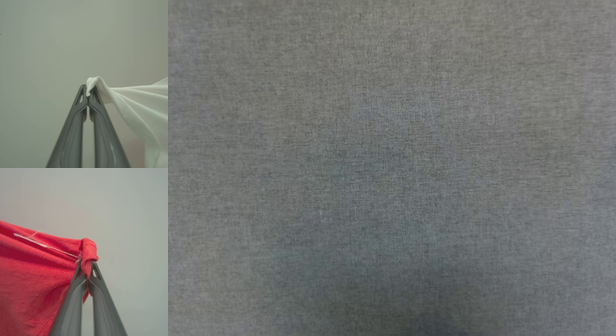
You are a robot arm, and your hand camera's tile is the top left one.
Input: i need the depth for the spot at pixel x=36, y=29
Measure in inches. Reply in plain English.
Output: Seen from the camera, the spot at pixel x=36, y=29 lies at a depth of 10.8 inches.
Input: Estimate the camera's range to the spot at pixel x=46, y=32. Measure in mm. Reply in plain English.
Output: The camera is separated from the spot at pixel x=46, y=32 by 272 millimeters.
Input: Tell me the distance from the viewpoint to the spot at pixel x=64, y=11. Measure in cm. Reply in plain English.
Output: Seen from the camera, the spot at pixel x=64, y=11 lies at a depth of 27.5 centimeters.
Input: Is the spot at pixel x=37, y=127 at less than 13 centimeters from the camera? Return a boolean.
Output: False
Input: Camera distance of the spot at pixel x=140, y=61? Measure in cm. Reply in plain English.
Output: The spot at pixel x=140, y=61 has a depth from the camera of 26.3 centimeters.
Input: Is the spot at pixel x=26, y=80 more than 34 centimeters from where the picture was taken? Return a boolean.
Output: False
